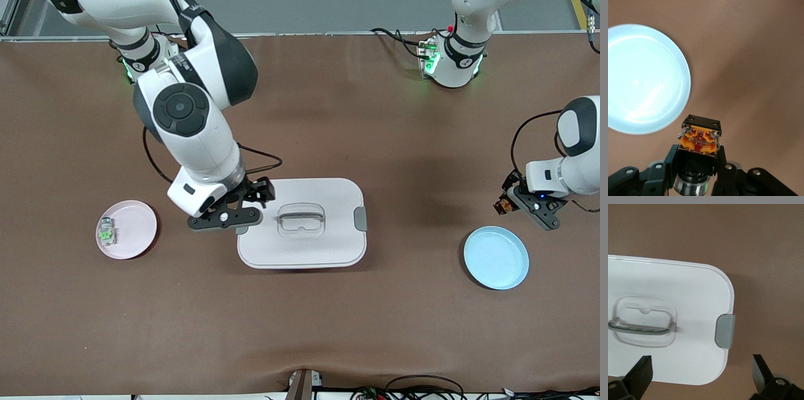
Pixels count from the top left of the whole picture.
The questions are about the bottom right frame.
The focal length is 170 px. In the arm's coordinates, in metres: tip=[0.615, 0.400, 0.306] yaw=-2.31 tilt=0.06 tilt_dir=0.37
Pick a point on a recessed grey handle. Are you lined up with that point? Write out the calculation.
Recessed grey handle: pixel (641, 331)
Where the gripper would land: (711, 320)
Gap right in the image ≈ -0.127 m
Gap up in the image ≈ -0.016 m
Image right, in the arm's axes = (cos(yaw), sin(yaw)) = (cos(-2.31), sin(-2.31)) = (-0.674, -0.739)
Image up, in the arm's axes = (-sin(yaw), cos(yaw)) = (0.739, -0.674)
Move = gap right × image right + gap up × image up = -0.127 × (-0.674, -0.739) + (-0.016) × (0.739, -0.674) = (0.074, 0.105) m
Goal = tip + move = (0.615, 0.400) + (0.074, 0.105) = (0.689, 0.505) m
Distance to move = √(0.074² + 0.105²) = 0.128 m
Lined up (within 0.02 m)? 0.128 ≥ 0.02, so no
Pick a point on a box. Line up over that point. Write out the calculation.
Box: pixel (650, 318)
Where the gripper would land: (711, 320)
Gap right in the image ≈ -0.116 m
Gap up in the image ≈ 0.004 m
Image right, in the arm's axes = (cos(yaw), sin(yaw)) = (cos(-2.31), sin(-2.31)) = (-0.674, -0.739)
Image up, in the arm's axes = (-sin(yaw), cos(yaw)) = (0.739, -0.674)
Move = gap right × image right + gap up × image up = -0.116 × (-0.674, -0.739) + 0.004 × (0.739, -0.674) = (0.081, 0.083) m
Goal = tip + move = (0.615, 0.400) + (0.081, 0.083) = (0.696, 0.483) m
Distance to move = √(0.081² + 0.083²) = 0.116 m
Lined up already (within 0.02 m)? 0.116 ≥ 0.02, so no
